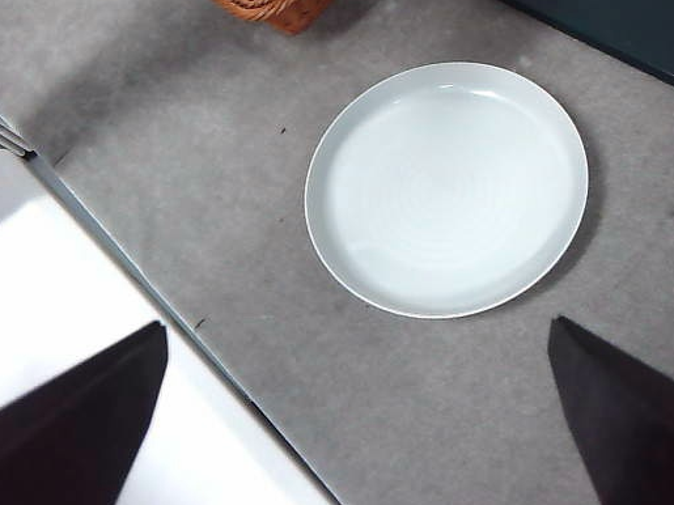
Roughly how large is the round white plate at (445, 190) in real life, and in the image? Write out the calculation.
True size ≈ 18.4 cm
Edge pixels: (305, 190), (586, 190)
Apparent size = 586 − 305 = 281 px
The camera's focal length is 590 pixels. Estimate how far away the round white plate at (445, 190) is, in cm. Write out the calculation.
Depth = focal length × true size ÷ apparent size = 590 × 18.4 ÷ 281 = 38.6 cm
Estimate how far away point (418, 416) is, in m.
0.346
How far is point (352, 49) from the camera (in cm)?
47.9
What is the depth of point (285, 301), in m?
0.402
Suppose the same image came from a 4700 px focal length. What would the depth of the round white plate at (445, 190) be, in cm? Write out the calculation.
Depth = focal length × true size ÷ apparent size = 4700 × 18.4 ÷ 281 = 307.8 cm
